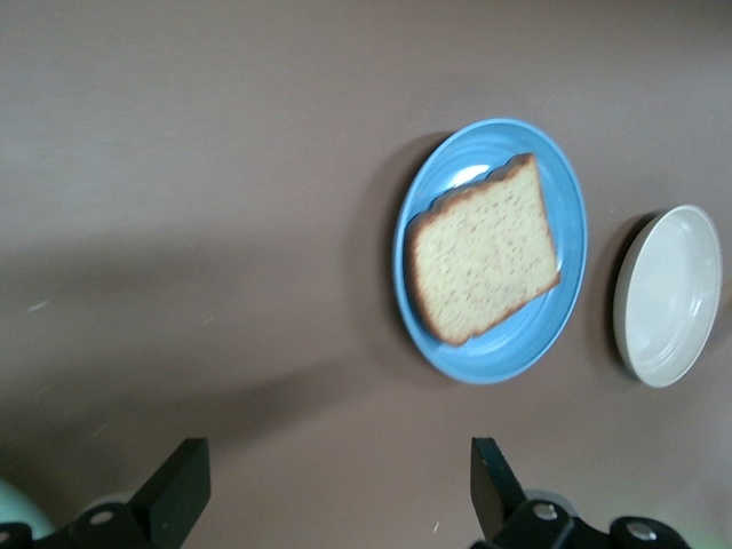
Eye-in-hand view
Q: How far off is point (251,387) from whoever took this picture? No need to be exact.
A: 27 centimeters
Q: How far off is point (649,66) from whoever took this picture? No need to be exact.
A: 45 centimeters
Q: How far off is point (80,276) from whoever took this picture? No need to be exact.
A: 22 centimeters
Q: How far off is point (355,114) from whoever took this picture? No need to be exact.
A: 29 centimeters
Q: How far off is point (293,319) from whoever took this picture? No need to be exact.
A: 28 centimeters
